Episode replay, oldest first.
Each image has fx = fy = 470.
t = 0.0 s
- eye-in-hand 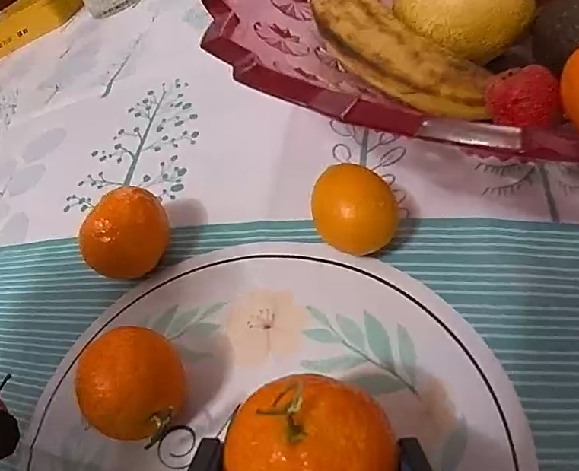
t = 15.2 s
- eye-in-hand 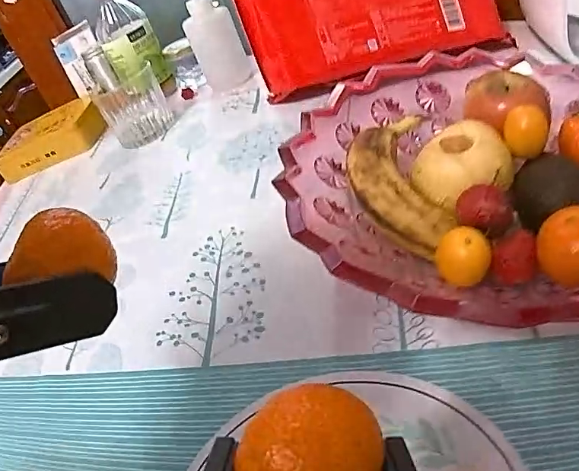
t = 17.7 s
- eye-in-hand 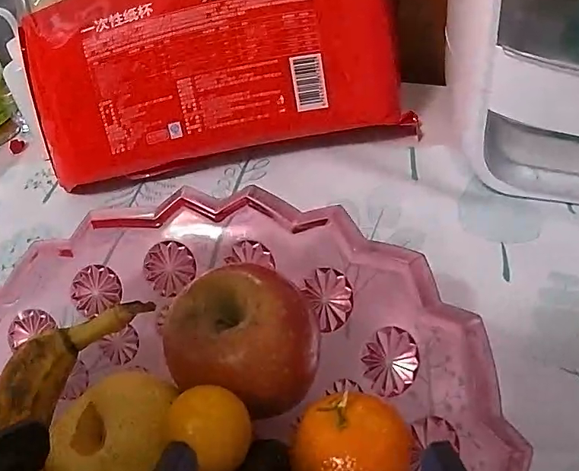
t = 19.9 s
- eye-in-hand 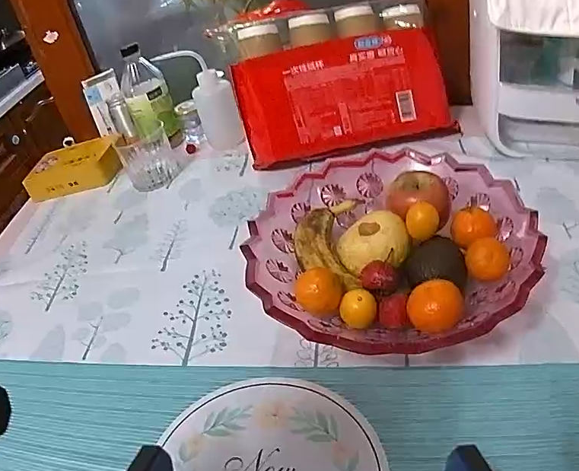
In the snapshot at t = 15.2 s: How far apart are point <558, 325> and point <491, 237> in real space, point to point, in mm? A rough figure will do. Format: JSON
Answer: {"value_mm": 68}
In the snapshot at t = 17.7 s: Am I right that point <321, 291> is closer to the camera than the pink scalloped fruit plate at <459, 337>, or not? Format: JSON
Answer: {"value": false}
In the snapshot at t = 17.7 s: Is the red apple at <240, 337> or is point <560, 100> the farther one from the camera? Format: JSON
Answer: {"value": "point <560, 100>"}
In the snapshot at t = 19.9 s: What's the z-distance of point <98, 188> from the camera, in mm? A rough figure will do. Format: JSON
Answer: {"value_mm": 745}
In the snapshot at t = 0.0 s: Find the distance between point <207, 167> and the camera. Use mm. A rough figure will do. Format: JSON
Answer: {"value_mm": 234}
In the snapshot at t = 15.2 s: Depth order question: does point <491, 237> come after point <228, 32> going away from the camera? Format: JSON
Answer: {"value": false}
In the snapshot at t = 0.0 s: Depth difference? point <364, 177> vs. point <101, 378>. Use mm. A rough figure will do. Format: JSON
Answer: {"value_mm": 31}
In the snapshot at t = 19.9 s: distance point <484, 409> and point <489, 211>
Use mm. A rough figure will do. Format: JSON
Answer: {"value_mm": 205}
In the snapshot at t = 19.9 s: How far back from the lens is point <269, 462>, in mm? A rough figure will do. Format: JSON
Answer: {"value_mm": 334}
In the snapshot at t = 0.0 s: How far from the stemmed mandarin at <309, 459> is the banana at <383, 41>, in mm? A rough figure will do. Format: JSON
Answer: {"value_mm": 169}
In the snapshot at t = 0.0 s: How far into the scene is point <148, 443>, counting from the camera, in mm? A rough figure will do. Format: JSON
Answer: {"value_mm": 155}
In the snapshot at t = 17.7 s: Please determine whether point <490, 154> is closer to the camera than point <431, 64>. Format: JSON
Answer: {"value": true}
